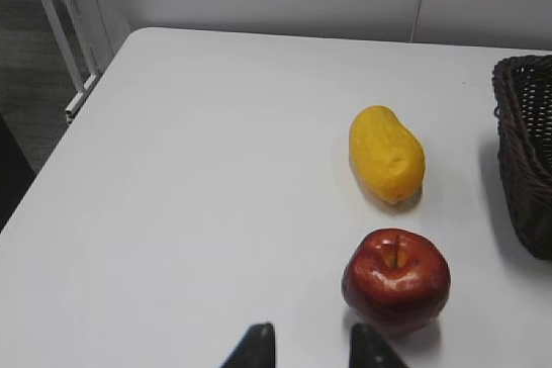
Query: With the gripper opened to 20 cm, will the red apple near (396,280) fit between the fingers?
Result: yes
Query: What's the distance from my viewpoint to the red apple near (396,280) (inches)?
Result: 12.5
